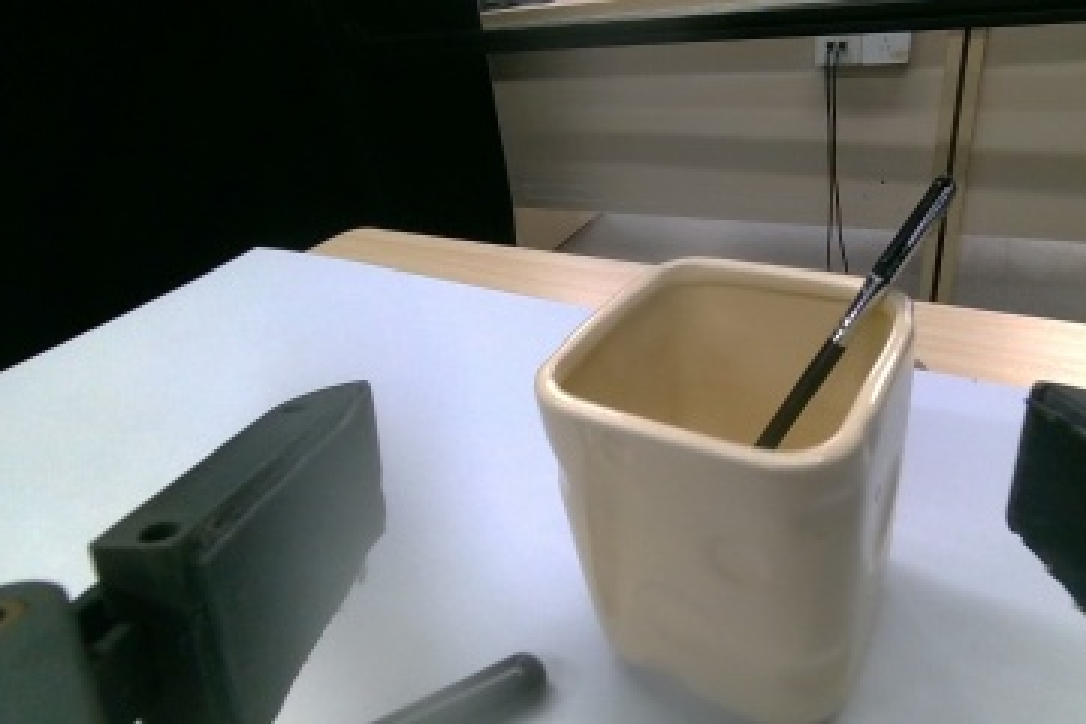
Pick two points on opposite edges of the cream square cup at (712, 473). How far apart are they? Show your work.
Real size ≈ 12.8 cm
Edges: (686, 686), (739, 264)
Apparent size = √((739 − 686)² + (686 − 264)²) = 425 px
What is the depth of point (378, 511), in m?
0.088
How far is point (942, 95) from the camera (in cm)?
122.2
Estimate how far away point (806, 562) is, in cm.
14.2
